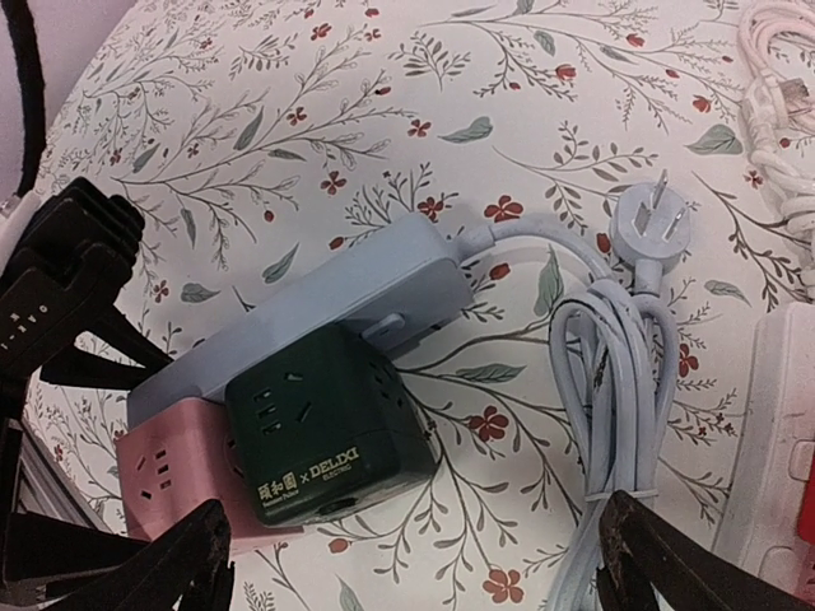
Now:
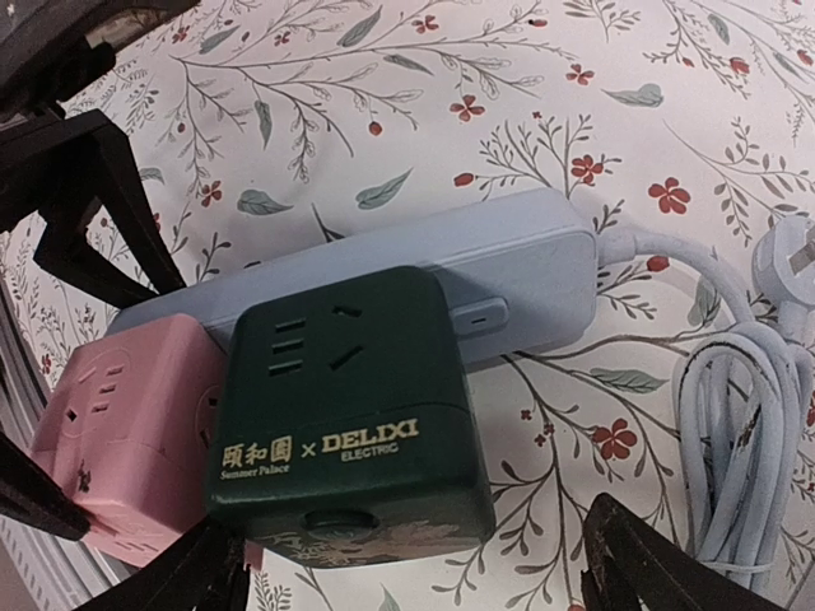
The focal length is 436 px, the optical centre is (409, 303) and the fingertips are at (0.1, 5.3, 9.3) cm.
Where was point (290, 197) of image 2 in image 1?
[217, 284]
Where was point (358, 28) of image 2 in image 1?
[247, 131]
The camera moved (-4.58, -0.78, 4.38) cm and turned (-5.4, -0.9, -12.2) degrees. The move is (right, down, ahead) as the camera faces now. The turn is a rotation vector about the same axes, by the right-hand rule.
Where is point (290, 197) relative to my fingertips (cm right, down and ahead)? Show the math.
In image 1: (217, 284)
Lens distortion: too large to triangulate
Depth ≈ 18.8 cm
Right of the camera ≈ -5.4 cm
Down from the camera ≈ -4.8 cm
Offset = (right, down, depth) − fingertips = (-5.4, -4.8, 18.8) − (0.1, 5.3, 9.3) = (-5.5, -10.1, 9.5) cm
Between the fingers? no
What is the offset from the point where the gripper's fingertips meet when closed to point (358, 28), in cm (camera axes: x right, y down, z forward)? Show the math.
In image 1: (247, 131)
Lens distortion: too large to triangulate
Depth ≈ 20.2 cm
Right of the camera ≈ -2.8 cm
Down from the camera ≈ -14.9 cm
Offset = (right, down, depth) − fingertips = (-2.8, -14.9, 20.2) − (0.1, 5.3, 9.3) = (-2.9, -20.2, 10.9) cm
Between the fingers? no
